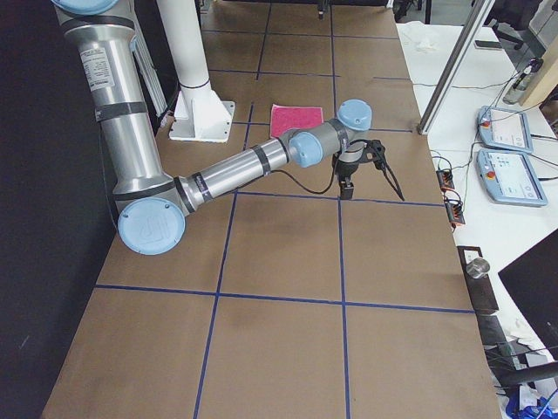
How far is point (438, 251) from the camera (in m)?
1.11
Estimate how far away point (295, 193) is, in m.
1.26
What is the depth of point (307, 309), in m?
1.00
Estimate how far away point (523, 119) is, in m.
1.62
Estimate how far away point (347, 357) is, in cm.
91.7
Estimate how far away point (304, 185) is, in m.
1.27
